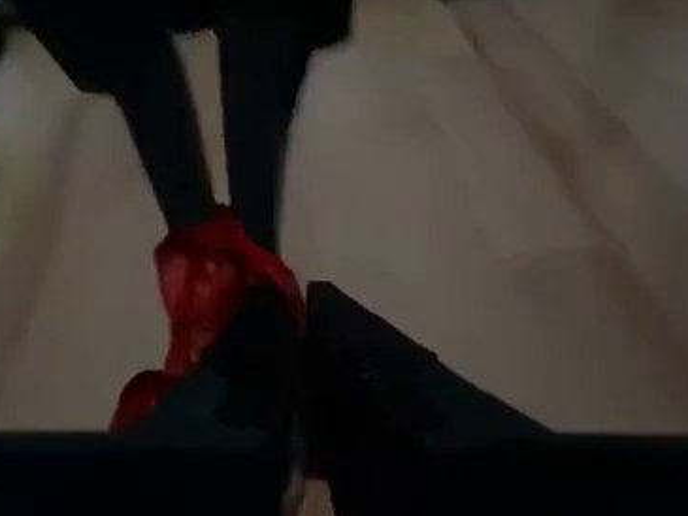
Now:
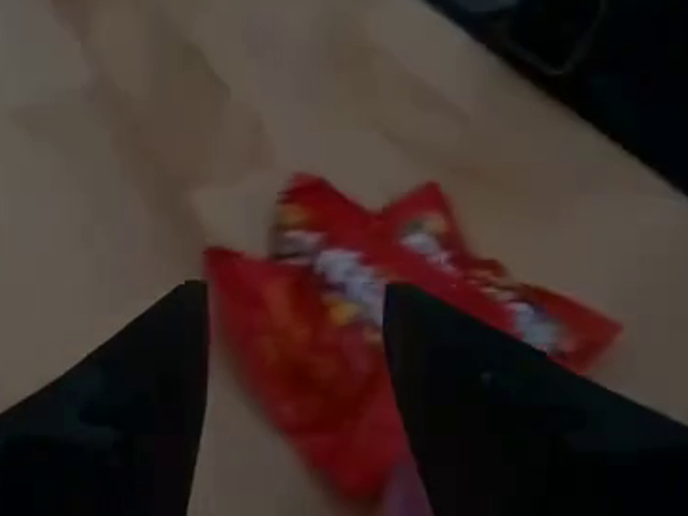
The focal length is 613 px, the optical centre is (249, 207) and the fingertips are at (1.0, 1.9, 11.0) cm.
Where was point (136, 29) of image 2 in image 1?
[635, 188]
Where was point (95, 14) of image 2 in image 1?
[583, 167]
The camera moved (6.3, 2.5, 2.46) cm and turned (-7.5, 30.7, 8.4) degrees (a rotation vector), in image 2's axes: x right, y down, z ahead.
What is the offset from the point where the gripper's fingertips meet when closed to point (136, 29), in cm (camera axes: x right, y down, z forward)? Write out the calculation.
Match in image 1: (635, 188)
Lens distortion: small
Corrected for the turn = (635, 188) rotated by (7.5, -30.7, -8.4) degrees = (257, 88)
Disparity in x = 257 − 136 = 121 px
Pixels from centre = 257 − 249 = 8 px
Depth = (focal length × move right − pixels from centre × move ahead) ÷ disparity = (613 × 6.3 − 8 × 2.46) ÷ 121 = (3861.9 − 19.68) ÷ 121 = 3842.22 ÷ 121 = 31.8 cm
Right of the camera = (x − centre x) × depth ÷ focal length = (136 − 249) × 31.8 ÷ 613 = -5.9 cm
Down from the camera = (y − centre y) × depth ÷ focal length = (29 − 207) × 31.8 ÷ 613 = -9.2 cm
Offset = (right, down, depth) − fingertips = (-5.9, -9.2, 31.8) − (1.0, 1.9, 11.0) = (-6.9, -11.1, 20.8) cm
Is that point where the fingertips would close? no
